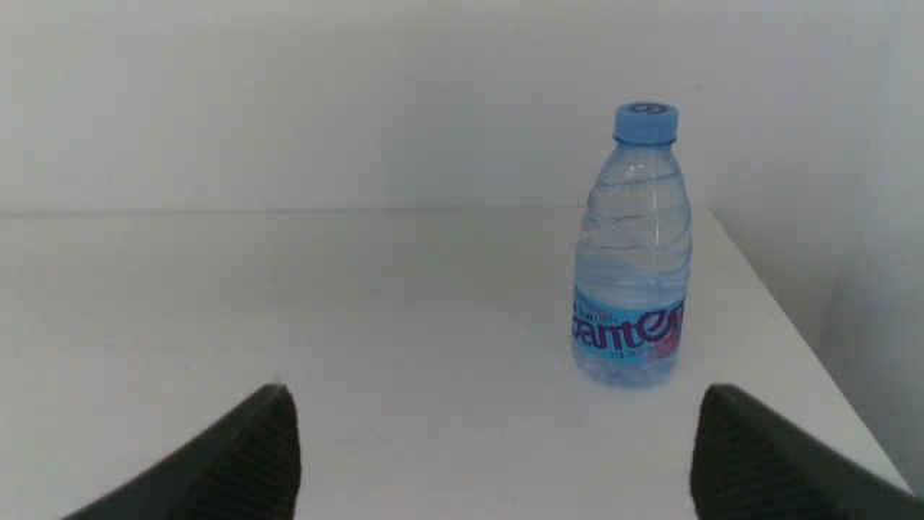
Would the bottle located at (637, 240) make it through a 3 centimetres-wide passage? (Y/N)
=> N
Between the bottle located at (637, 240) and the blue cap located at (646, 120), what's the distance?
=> Roughly 6.5 centimetres
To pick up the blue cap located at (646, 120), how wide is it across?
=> Roughly 3.0 centimetres
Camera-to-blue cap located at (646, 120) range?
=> Roughly 33.5 centimetres
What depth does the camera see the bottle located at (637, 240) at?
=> Roughly 35.9 centimetres
